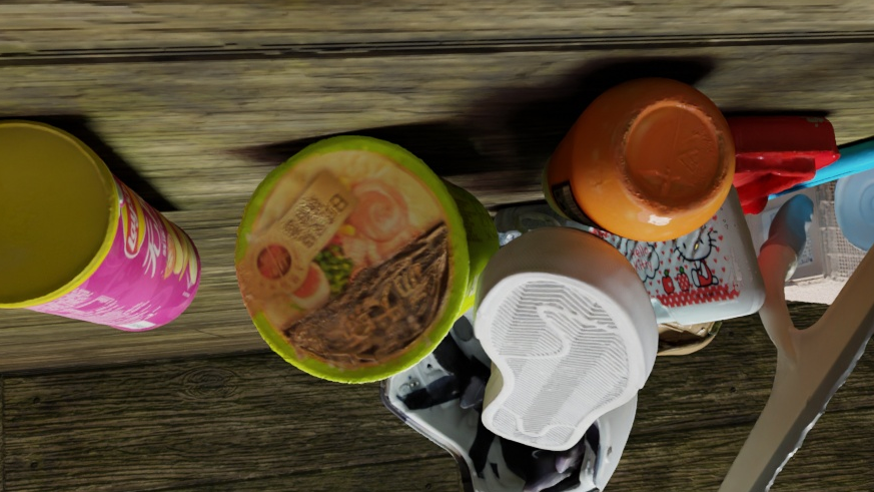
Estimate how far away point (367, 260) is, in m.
0.416
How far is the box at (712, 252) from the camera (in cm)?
53.1
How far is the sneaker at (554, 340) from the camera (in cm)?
48.6
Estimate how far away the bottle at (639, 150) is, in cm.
41.9
